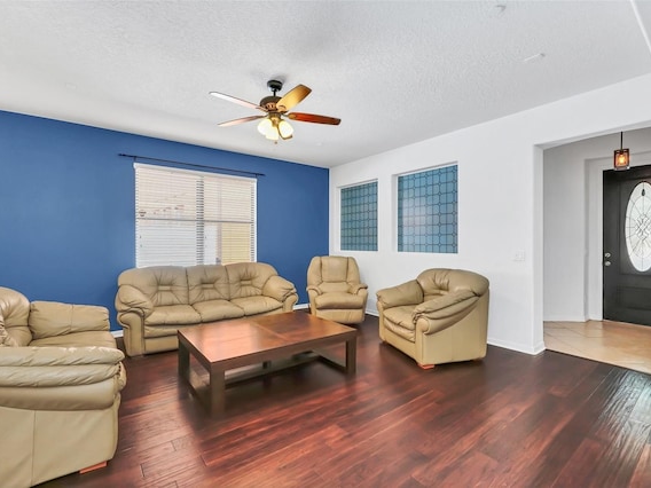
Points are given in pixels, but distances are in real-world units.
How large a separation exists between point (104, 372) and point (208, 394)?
1.06 m

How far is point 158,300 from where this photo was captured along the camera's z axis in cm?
413

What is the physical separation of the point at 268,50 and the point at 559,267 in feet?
17.5

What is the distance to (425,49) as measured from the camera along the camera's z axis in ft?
8.03

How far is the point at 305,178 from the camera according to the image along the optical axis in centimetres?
617

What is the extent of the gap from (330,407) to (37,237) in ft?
13.1

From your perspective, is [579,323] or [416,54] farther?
[579,323]

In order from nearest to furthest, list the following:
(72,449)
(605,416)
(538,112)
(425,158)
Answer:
(72,449) < (605,416) < (538,112) < (425,158)

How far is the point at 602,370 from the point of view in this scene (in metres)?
3.15

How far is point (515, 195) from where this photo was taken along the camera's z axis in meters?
3.78

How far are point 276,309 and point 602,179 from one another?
5.38 m

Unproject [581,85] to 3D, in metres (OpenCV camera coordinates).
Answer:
(2.43, -1.51, 3.05)

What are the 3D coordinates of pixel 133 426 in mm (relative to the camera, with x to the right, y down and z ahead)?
(-1339, 1275, 2210)

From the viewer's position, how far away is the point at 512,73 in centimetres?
283

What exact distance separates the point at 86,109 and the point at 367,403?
4230 millimetres

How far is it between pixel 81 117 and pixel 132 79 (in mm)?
1491

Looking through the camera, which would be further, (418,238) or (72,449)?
(418,238)

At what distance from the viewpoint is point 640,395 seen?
2647 mm

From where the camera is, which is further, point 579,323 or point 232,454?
point 579,323

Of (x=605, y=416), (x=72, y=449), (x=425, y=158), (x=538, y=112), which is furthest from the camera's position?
(x=425, y=158)

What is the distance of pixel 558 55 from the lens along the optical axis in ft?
8.35

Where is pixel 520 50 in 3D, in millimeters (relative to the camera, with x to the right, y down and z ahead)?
(1513, -1495, 2481)

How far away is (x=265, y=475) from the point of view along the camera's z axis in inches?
69.0
